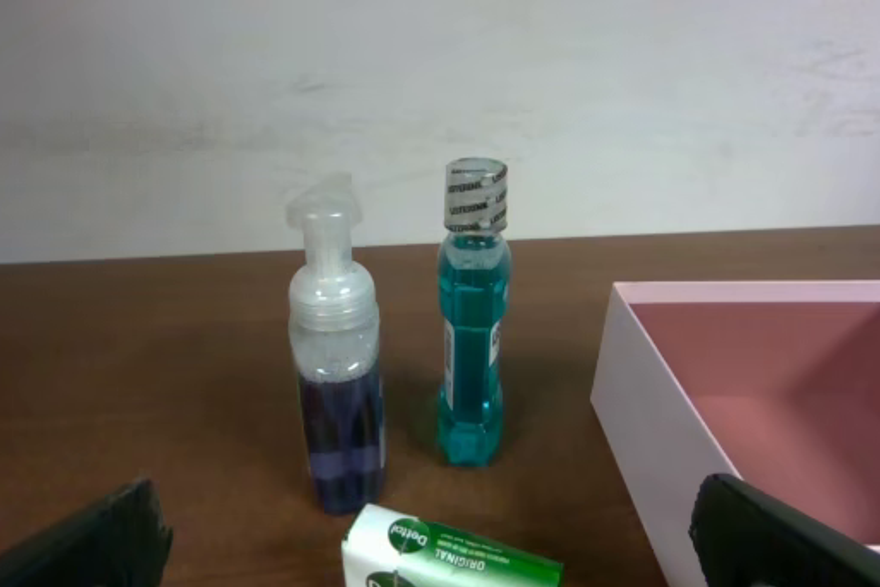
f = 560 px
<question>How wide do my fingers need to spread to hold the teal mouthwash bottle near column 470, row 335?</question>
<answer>Around 3.3 cm.</answer>
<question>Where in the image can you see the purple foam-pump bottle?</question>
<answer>column 338, row 378</answer>
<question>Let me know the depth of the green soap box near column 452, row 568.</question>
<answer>Around 21.3 cm.</answer>
